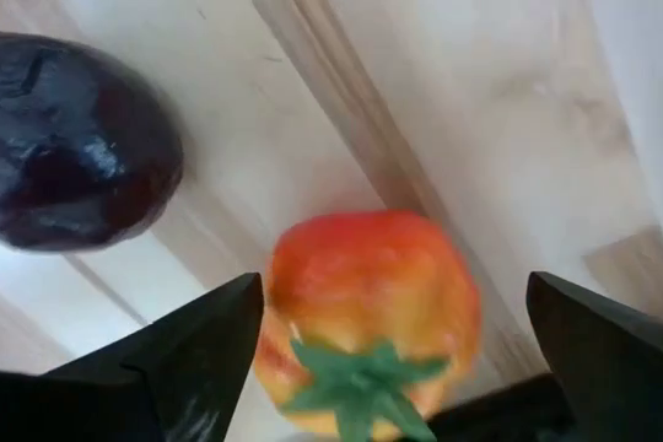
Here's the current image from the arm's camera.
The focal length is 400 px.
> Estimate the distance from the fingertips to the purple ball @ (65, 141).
About 92 mm.
